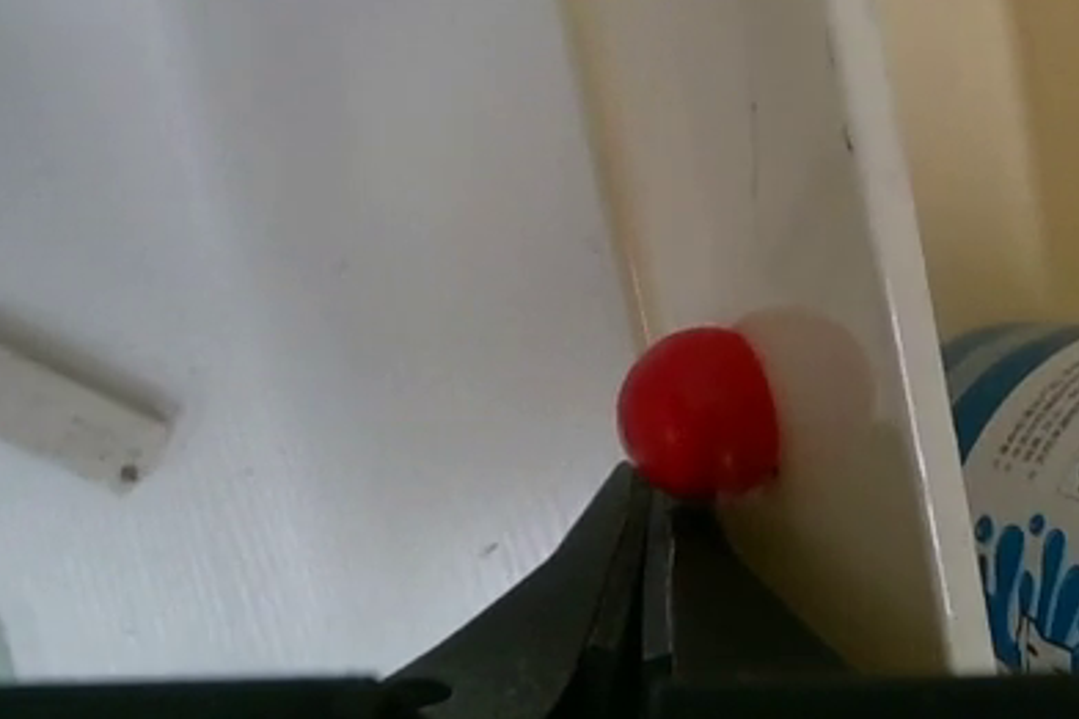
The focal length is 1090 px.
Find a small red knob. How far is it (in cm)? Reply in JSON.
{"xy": [697, 400], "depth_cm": 11.5}
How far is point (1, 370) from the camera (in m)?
0.259
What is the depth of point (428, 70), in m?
0.294
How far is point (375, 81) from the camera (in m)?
0.290
